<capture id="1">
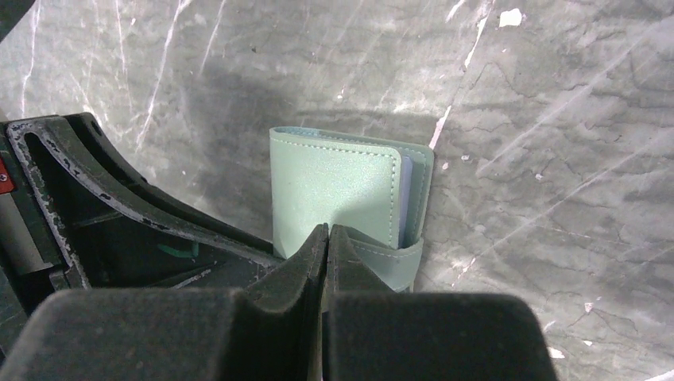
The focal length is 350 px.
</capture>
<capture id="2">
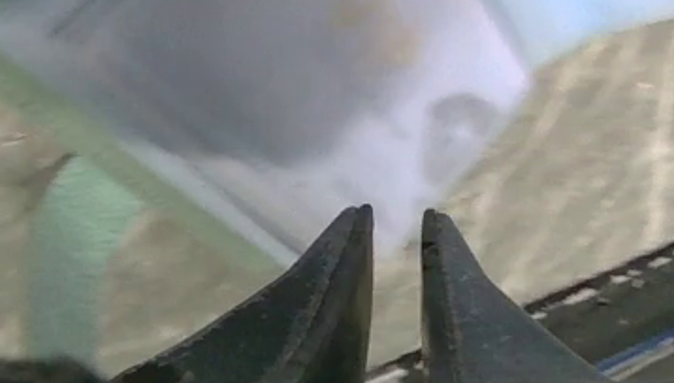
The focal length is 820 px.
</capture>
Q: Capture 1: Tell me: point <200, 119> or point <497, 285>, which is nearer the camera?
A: Point <497, 285>
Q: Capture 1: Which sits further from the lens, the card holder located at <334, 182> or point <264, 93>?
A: Point <264, 93>
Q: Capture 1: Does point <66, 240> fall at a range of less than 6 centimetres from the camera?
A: No
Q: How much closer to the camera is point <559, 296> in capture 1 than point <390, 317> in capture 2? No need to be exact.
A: 11 centimetres
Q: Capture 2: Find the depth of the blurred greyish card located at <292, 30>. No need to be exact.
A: 15 centimetres
